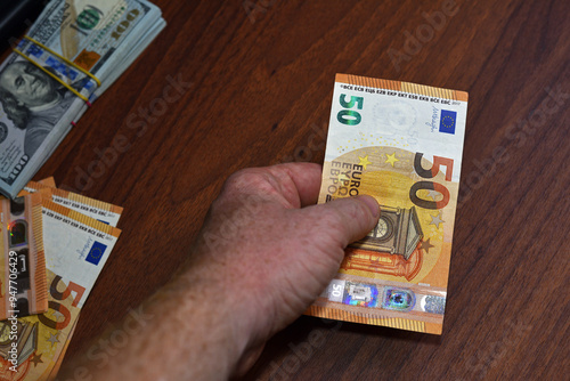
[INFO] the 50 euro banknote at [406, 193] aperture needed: 77 millimetres
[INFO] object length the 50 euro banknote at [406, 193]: 137 millimetres
